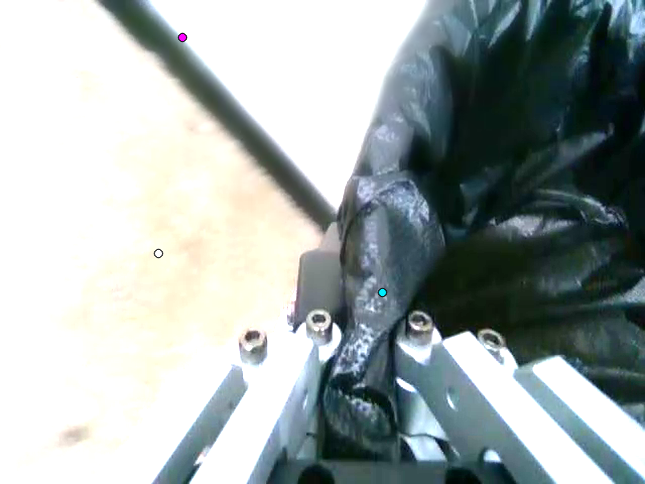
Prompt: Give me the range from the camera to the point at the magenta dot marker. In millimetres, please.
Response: 382mm.

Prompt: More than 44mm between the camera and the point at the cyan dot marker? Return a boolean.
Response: True

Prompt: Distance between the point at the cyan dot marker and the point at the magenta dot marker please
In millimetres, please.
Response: 389mm.

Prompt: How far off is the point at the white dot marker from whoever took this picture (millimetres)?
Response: 370mm.

